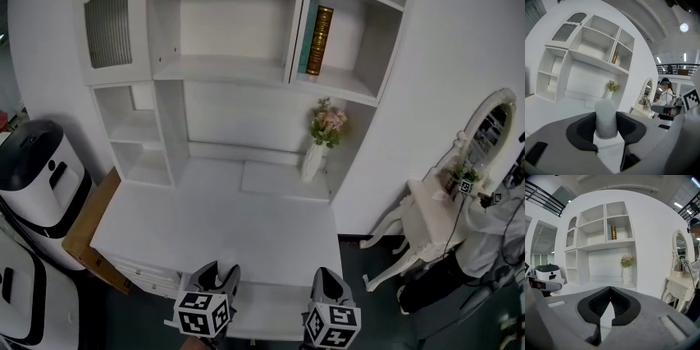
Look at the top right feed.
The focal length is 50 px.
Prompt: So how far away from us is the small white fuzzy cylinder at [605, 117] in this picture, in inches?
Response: Approximately 3.8 in

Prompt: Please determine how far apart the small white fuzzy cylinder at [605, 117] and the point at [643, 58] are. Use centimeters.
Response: Approximately 153.4 cm

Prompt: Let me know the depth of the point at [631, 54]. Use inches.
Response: Approximately 24.9 in

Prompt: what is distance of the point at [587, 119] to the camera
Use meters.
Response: Approximately 0.073 m

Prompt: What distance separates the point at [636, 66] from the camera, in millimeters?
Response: Approximately 1014 mm

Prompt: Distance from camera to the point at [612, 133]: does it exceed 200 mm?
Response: No

